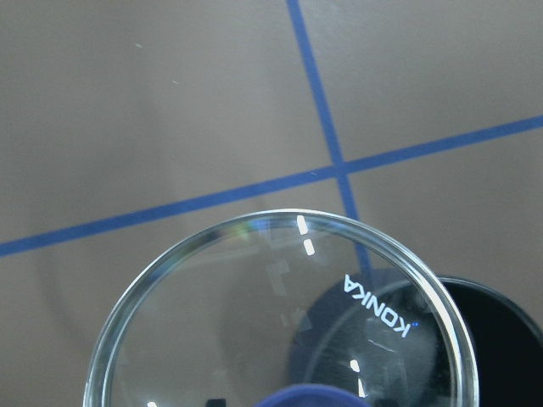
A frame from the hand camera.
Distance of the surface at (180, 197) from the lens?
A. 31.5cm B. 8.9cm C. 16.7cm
A

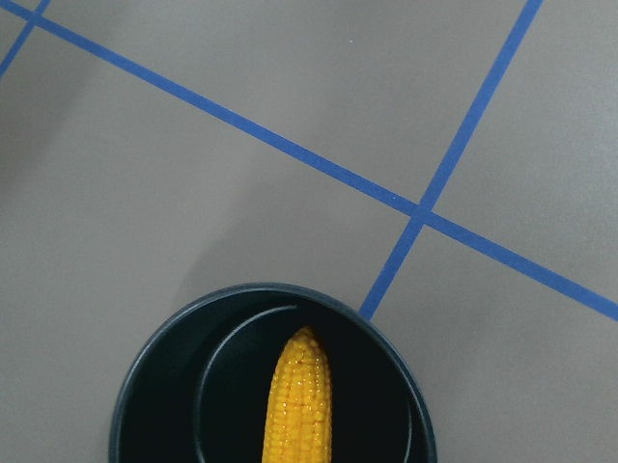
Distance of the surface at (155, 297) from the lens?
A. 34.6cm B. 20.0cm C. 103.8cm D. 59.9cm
A

